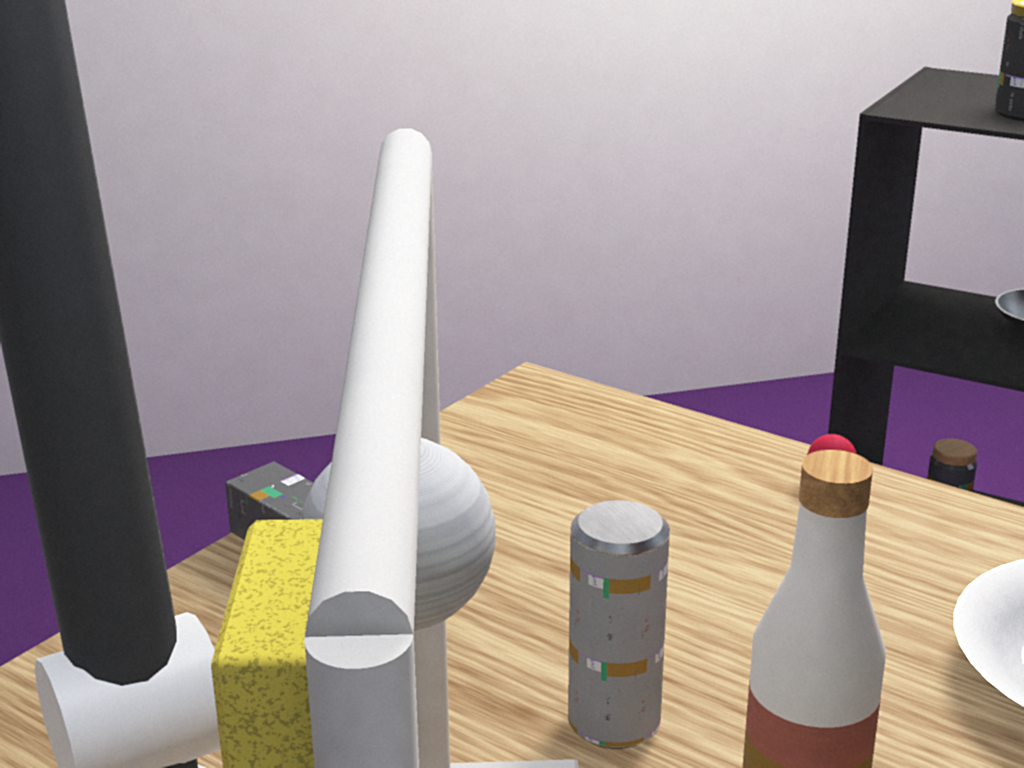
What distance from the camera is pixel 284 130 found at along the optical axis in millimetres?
2787

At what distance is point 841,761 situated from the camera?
64.9 centimetres

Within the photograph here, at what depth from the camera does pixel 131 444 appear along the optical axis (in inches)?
24.86

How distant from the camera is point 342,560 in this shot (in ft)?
0.99

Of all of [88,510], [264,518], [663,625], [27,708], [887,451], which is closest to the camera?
[88,510]

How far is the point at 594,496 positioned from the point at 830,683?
43.9cm

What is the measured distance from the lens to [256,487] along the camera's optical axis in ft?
3.25

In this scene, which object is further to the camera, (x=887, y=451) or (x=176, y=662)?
(x=887, y=451)

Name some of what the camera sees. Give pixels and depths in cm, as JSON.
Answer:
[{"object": "can", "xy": [617, 623], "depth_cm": 76.2}]

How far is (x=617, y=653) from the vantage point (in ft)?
2.52

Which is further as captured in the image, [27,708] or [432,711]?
[27,708]

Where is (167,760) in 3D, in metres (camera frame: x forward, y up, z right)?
(0.662, -0.174, -0.159)

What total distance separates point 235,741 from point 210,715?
36.4 centimetres

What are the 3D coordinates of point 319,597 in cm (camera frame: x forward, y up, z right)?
(29.5, -4.4, -4.0)

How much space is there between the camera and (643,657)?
775 mm

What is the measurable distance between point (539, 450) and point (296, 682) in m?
0.82

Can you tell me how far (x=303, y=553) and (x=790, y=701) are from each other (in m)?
0.36

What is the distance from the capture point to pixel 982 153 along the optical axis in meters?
3.22
